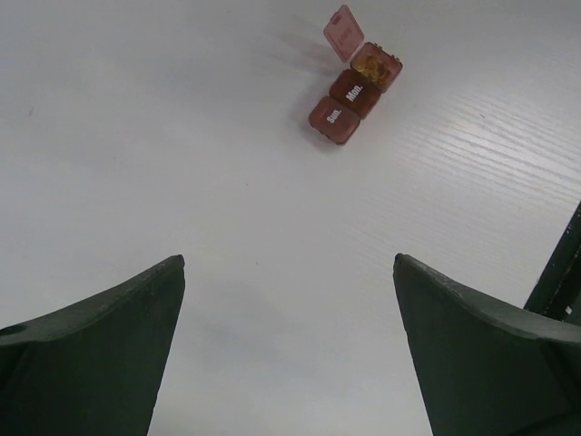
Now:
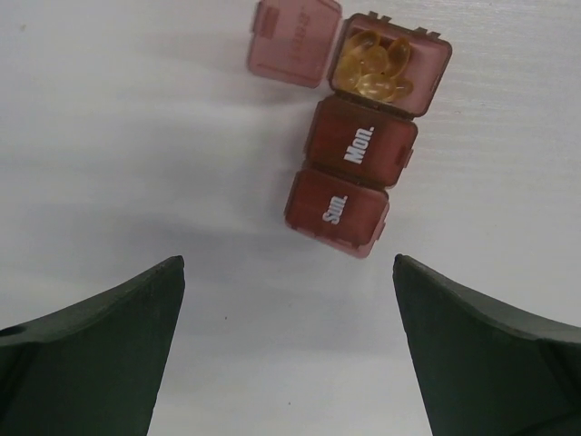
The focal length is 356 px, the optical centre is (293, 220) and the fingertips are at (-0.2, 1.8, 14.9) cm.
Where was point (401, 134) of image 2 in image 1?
[373, 95]
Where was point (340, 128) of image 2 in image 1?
[348, 83]
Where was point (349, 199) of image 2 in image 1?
[342, 112]
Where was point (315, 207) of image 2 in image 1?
[325, 113]
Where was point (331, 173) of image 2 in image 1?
[338, 100]
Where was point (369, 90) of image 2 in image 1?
[366, 74]
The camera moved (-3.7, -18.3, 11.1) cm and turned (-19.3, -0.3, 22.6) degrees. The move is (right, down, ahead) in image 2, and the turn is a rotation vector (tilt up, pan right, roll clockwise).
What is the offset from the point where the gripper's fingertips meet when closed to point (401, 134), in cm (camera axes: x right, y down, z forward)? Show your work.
Same point in image 1: (373, 95)
Lens distortion: small
Without the rotation = (373, 95) rotated by (19.3, 0.3, -22.6) degrees = (300, -91)
Shift in y = -91 - 134 = -225 px
Pixels from centre = -91 - 220 = -311 px
Depth = (focal length * move down - pixels from centre * move ahead) / shift = (356 * (-18.3) - (-311) * 11.1) / (-225) = (-6514.8 - (-3452.1)) / (-225) = -3062.7 / (-225) = 13.6 cm
Right of the camera = (x - centre x) * depth / focal length = (401 - 293) * 13.6 / 356 = 4.1 cm
Down from the camera = (y - centre y) * depth / focal length = (134 - 220) * 13.6 / 356 = -3.3 cm
Offset = (right, down, depth) - fingertips = (4.1, -3.3, 13.6) - (-0.2, 1.8, 14.9) = (4.3, -5.1, -1.3) cm
Between the fingers? no
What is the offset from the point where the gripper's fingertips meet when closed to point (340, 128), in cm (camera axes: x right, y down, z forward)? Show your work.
Same point in image 1: (348, 83)
Lens distortion: small
Without the rotation = (348, 83) rotated by (19.3, 0.3, -22.6) degrees = (265, -94)
Shift in y = -94 - 128 = -222 px
Pixels from centre = -94 - 220 = -314 px
Depth = (focal length * move down - pixels from centre * move ahead) / shift = (356 * (-18.3) - (-314) * 11.1) / (-222) = (-6514.8 - (-3485.4)) / (-222) = -3029.4 / (-222) = 13.6 cm
Right of the camera = (x - centre x) * depth / focal length = (340 - 293) * 13.6 / 356 = 1.8 cm
Down from the camera = (y - centre y) * depth / focal length = (128 - 220) * 13.6 / 356 = -3.5 cm
Offset = (right, down, depth) - fingertips = (1.8, -3.5, 13.6) - (-0.2, 1.8, 14.9) = (2.0, -5.3, -1.3) cm
Between the fingers? no
